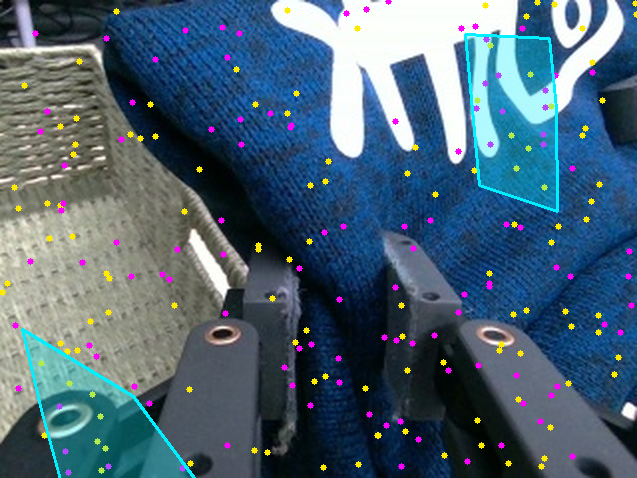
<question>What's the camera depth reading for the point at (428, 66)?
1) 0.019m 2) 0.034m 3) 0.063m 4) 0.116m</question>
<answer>4</answer>
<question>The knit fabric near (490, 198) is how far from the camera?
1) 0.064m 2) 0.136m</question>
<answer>2</answer>
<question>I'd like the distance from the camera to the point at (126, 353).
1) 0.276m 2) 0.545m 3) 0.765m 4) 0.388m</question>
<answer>1</answer>
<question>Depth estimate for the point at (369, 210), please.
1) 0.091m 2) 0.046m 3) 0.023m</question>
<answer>1</answer>
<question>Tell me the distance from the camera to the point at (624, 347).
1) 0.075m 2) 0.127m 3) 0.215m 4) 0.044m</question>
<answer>2</answer>
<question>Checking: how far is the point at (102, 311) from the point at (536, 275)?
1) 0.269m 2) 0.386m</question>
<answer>1</answer>
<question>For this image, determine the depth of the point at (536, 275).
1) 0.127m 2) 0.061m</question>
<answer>1</answer>
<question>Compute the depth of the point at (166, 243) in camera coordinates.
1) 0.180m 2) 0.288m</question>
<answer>2</answer>
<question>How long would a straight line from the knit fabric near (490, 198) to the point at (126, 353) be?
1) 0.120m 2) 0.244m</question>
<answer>2</answer>
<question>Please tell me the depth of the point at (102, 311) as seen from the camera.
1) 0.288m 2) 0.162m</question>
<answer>1</answer>
